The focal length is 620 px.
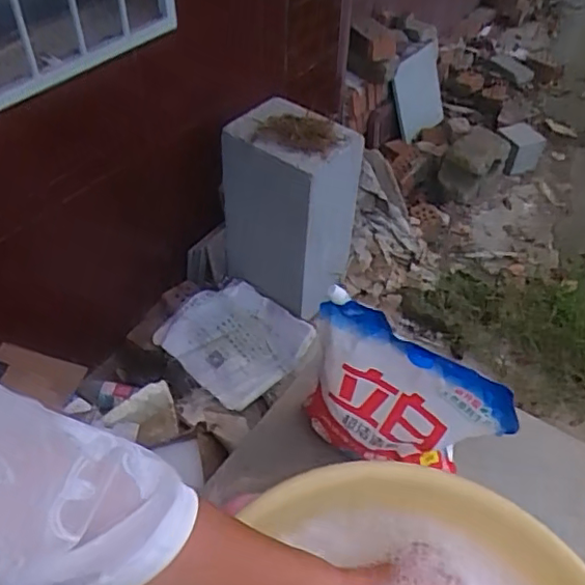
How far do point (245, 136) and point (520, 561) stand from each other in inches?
46.89

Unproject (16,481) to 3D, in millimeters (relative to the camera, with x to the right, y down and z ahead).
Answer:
(-151, 104, 338)

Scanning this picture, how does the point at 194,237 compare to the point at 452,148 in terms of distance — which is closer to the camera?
the point at 194,237

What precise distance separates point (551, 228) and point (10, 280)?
1.942m

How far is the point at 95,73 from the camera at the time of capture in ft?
4.556

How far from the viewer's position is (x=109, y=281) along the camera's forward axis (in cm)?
179.7

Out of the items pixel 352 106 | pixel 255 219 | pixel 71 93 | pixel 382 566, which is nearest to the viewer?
pixel 382 566

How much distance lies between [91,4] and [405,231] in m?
1.168

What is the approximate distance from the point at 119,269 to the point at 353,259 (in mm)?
711

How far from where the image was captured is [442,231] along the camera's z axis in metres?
2.120

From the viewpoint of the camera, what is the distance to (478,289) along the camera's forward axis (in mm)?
2041

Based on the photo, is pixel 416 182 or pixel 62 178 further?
pixel 416 182

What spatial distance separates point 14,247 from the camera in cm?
174.0

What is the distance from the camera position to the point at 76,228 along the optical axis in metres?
1.771

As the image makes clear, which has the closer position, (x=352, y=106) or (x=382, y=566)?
(x=382, y=566)

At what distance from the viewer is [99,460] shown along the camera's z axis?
40.6cm

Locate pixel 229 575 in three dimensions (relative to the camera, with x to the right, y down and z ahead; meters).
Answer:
(-0.046, 0.206, 0.451)

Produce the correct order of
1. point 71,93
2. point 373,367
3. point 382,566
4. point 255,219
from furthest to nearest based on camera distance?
point 255,219 → point 71,93 → point 373,367 → point 382,566

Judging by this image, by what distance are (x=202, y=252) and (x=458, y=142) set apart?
1.110m

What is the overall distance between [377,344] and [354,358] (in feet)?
0.162

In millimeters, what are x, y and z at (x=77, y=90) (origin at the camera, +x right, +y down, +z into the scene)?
(-497, -465, 1425)

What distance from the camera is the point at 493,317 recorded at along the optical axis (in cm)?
195.8

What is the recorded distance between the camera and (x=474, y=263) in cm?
212.3
